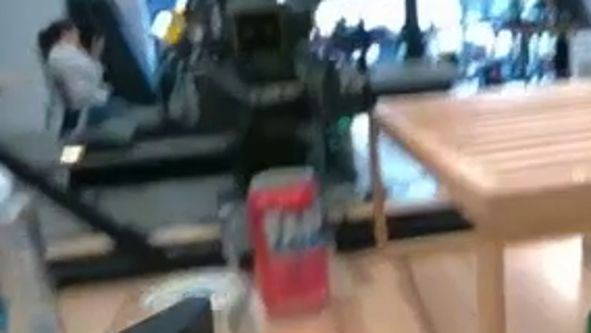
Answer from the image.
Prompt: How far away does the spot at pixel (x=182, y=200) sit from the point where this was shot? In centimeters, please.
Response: 120.4 centimeters

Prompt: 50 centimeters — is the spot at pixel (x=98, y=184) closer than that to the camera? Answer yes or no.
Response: No

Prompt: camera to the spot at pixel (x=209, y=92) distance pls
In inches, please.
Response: 22.4 inches

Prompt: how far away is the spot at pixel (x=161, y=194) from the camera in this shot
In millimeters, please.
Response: 1204 millimeters

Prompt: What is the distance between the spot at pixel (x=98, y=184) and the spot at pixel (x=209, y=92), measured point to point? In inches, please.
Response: 27.0 inches

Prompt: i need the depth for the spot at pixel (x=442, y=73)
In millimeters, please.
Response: 1172 millimeters

